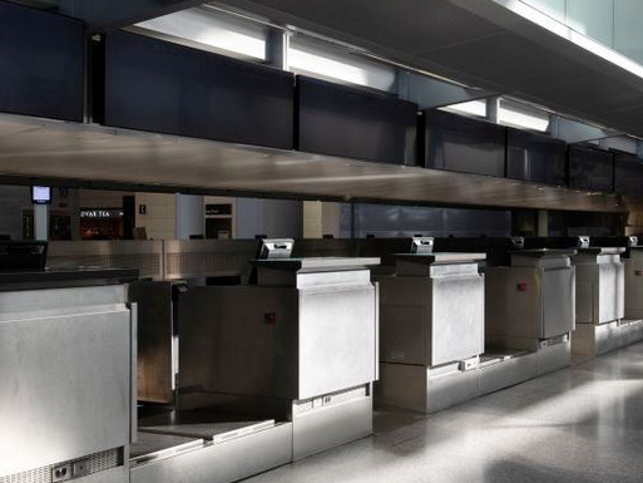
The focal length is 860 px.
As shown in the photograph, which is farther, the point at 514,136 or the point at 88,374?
the point at 514,136

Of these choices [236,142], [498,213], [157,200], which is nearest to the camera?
[236,142]

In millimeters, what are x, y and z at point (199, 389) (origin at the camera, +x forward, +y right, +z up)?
(6588, -932, -1135)

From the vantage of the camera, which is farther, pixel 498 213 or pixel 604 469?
pixel 498 213

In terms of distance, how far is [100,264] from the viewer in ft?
25.8

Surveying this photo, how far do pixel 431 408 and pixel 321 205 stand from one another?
11.4 metres

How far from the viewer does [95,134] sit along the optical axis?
5.70 m

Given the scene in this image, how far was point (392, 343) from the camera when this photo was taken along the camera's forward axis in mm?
8016

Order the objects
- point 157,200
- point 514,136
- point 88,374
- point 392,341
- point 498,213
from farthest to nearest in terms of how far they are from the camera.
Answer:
point 157,200 > point 498,213 > point 514,136 > point 392,341 > point 88,374

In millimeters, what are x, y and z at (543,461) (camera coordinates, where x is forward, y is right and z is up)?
(6113, 1598, -1580)

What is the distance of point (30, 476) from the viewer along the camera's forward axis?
4.32m

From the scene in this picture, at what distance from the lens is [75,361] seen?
179 inches

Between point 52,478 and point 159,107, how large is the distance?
2.55 m

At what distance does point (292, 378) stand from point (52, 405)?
2.08 metres

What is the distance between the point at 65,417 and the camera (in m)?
4.46

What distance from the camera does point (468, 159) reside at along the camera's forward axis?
976 cm

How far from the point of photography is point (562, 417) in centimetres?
768

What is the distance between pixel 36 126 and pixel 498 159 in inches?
260

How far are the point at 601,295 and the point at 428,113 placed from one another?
4.39 m

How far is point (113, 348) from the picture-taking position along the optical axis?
4.77 metres

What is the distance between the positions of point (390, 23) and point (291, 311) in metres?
2.14

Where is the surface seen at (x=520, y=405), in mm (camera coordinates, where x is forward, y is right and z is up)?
(8249, 1935, -1594)

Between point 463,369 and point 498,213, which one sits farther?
point 498,213
